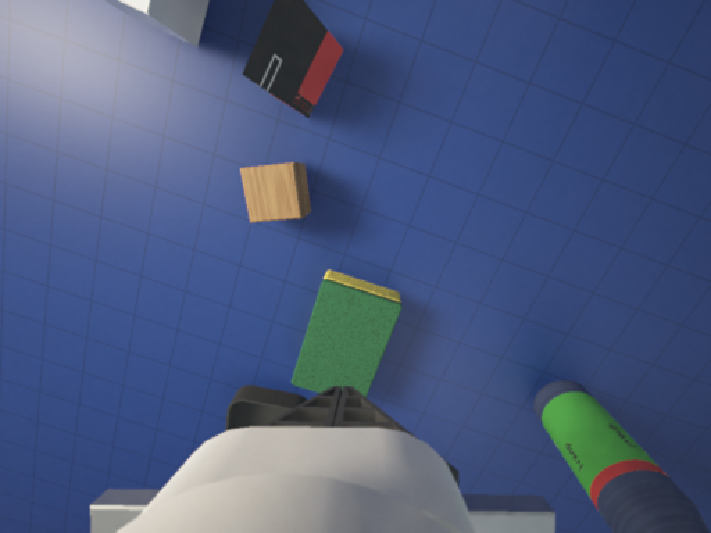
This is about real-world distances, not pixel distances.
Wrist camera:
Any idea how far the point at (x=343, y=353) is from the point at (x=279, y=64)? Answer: 190 mm
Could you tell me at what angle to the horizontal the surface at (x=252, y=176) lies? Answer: 0 degrees
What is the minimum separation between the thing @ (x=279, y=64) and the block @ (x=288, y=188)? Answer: 29 mm
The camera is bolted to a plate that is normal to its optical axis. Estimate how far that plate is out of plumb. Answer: 73 degrees
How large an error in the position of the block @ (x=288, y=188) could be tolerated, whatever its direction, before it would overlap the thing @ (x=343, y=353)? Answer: 46 mm
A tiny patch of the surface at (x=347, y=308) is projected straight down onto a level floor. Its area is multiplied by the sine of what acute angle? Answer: 90 degrees
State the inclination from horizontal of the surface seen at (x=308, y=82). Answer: 65 degrees
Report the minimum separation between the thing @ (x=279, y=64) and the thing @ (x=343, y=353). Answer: 108 mm
